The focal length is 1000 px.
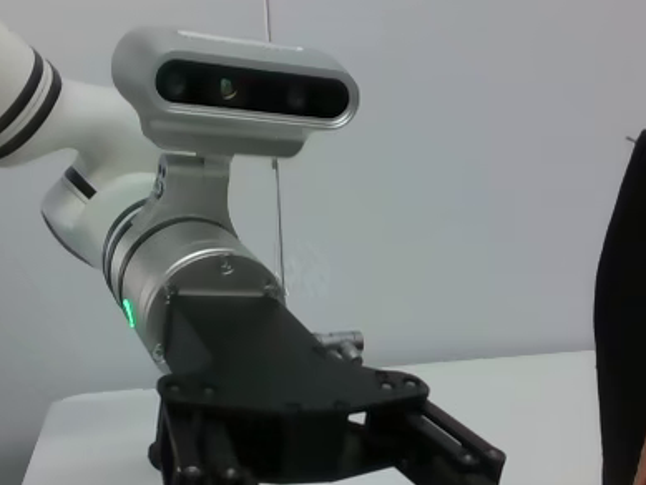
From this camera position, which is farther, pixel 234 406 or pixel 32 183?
pixel 32 183

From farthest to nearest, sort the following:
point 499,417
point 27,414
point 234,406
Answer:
point 27,414, point 499,417, point 234,406

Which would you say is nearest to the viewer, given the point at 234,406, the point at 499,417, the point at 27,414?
the point at 234,406

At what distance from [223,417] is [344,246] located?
50.9cm

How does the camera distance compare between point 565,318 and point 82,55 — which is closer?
point 82,55

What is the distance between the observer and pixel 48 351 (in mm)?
802

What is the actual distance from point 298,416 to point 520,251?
56.3 centimetres

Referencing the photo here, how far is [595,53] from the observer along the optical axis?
0.833 m

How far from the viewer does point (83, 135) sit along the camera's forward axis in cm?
52.4

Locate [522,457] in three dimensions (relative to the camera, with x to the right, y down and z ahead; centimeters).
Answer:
(12.4, 13.4, 62.9)

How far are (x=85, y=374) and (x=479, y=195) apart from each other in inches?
13.98

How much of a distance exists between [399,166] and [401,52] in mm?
91

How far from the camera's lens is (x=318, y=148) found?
0.806 meters

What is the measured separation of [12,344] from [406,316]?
322 mm

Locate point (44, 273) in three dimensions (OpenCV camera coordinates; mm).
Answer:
(-221, 24, 791)

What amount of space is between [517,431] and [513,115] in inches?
10.99

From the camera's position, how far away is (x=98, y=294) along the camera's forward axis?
2.632 feet

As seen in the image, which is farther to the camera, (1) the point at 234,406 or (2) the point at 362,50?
(2) the point at 362,50

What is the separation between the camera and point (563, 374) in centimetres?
81.0

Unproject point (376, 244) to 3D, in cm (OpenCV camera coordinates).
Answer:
(4.4, 0.2, 82.9)

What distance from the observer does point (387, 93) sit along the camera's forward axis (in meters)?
0.810

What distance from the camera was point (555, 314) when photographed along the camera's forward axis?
0.869 metres

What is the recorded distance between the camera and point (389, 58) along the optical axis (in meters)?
0.805
